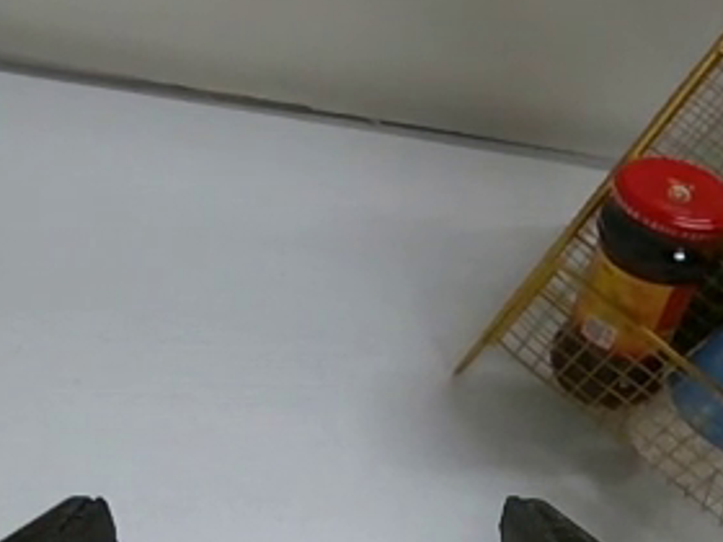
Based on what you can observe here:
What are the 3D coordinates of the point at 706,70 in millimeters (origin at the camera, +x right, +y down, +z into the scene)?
(200, -115, 610)

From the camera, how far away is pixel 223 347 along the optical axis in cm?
56.6

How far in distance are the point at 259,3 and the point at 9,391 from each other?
1.055ft

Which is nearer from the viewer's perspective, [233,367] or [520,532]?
[520,532]

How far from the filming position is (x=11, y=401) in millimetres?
490

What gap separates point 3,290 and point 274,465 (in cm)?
17.0

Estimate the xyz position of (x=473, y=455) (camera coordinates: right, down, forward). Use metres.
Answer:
(0.066, 0.109, 0.590)

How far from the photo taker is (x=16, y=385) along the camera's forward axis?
497 millimetres

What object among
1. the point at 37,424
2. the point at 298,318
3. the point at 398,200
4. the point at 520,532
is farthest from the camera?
the point at 398,200

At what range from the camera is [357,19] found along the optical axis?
0.719 m

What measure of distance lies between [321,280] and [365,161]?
127 mm

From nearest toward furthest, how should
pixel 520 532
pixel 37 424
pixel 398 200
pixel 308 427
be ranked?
pixel 520 532
pixel 37 424
pixel 308 427
pixel 398 200

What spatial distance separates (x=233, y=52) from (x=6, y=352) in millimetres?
291

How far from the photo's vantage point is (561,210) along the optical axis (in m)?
0.787

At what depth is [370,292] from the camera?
2.111 ft

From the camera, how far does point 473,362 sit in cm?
64.1

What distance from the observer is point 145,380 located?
0.530 metres

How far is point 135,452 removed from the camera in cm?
49.9

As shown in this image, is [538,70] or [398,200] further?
[538,70]

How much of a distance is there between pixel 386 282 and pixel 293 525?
198 mm

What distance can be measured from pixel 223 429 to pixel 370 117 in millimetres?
338

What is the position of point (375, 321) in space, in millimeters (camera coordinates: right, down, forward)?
(8, 32, 630)

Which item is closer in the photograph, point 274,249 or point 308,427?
point 308,427
